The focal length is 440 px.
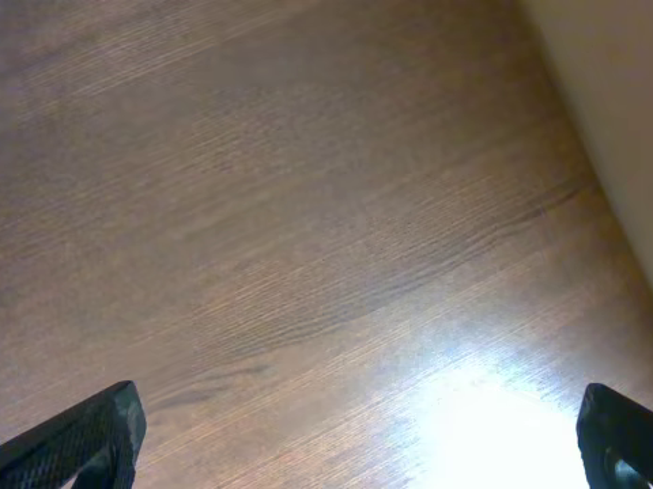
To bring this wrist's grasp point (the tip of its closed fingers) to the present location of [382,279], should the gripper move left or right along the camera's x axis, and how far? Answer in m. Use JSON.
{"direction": "right", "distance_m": 0.045}

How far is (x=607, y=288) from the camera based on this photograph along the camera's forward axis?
1.383ft

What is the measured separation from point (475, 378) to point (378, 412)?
3.81 inches

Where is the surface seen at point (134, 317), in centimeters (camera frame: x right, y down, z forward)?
(-16.1, 6.1, 38.4)

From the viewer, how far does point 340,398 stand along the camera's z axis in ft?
1.299

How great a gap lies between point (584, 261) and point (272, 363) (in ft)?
1.041

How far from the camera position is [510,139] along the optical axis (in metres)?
0.417

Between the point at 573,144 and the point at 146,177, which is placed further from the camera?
the point at 573,144

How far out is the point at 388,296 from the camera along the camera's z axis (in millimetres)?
402

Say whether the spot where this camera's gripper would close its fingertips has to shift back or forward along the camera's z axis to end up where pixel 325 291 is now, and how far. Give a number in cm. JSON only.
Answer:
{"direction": "forward", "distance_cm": 30.3}

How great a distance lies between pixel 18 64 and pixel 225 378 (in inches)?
12.38

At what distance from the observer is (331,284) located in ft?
1.306

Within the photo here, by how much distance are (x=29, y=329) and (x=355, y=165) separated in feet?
1.000

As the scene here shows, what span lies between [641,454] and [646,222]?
41.6 centimetres

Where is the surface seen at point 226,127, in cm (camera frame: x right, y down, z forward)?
(-8.7, -10.4, 39.6)

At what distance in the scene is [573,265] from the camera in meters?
0.419

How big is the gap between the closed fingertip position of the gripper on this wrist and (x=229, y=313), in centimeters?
31.0

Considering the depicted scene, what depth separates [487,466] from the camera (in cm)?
40.6

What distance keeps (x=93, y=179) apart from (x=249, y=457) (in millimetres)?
272

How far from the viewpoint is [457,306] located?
0.407 meters

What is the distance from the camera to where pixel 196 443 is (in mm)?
385

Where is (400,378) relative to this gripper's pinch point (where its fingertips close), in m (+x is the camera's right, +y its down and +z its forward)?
(0.061, 0.088, 0.306)

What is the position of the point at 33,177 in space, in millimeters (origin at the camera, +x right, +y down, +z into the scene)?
(-241, -56, 382)

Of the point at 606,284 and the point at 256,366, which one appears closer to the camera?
the point at 256,366

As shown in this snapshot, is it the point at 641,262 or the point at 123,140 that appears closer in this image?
the point at 123,140
